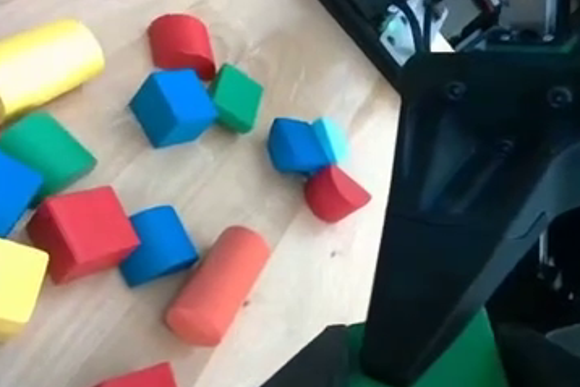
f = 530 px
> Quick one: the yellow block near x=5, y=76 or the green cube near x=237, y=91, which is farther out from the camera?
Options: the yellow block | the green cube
the green cube
